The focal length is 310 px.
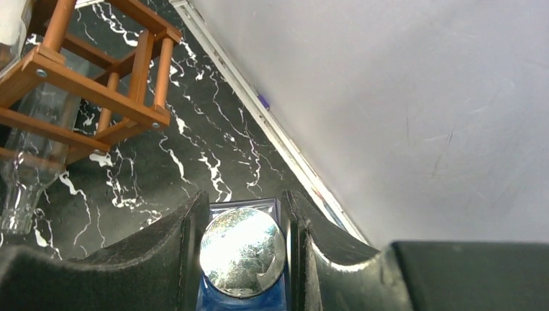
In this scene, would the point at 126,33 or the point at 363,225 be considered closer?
the point at 363,225

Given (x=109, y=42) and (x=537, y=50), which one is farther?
(x=109, y=42)

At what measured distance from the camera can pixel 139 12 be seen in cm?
33.2

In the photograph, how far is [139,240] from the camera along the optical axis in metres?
0.083

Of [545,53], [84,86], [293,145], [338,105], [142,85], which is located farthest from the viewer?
[293,145]

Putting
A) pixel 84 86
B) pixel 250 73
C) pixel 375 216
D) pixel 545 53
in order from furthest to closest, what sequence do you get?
1. pixel 250 73
2. pixel 375 216
3. pixel 84 86
4. pixel 545 53

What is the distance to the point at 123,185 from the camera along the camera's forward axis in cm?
43.3

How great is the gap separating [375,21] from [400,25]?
0.091ft

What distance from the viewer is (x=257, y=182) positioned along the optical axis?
47.9cm

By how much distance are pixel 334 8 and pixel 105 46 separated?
0.397m

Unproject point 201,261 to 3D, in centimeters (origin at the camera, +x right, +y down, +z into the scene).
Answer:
(-2.6, 3.7, 10.7)

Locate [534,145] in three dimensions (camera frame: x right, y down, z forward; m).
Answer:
(0.199, -0.008, 0.244)

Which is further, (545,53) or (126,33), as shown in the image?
(126,33)

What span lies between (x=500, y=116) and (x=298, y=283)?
249 millimetres

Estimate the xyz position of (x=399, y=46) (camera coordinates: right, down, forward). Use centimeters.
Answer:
(11.6, -10.1, 29.5)

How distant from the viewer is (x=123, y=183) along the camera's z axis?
434mm

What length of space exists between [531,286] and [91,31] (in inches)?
25.40

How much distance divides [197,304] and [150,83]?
47.0 centimetres

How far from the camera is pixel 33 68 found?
0.760 feet

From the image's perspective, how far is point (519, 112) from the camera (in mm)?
239

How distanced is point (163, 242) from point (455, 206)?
33.9cm

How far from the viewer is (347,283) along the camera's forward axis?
0.156 feet

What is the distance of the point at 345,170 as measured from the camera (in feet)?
1.548
